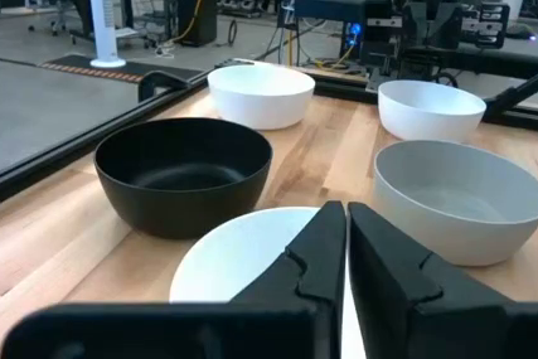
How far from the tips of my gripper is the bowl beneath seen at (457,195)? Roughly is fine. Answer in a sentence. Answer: The bowl beneath seen at (457,195) is located 0.41m from the end effector's fingertips.
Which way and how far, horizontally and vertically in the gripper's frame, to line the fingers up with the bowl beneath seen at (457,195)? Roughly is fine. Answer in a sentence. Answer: In the tool frame, pointing the fingers straight at the bowl beneath seen at (457,195) calls for a shift of 0.16m to the right and 0.16m down.
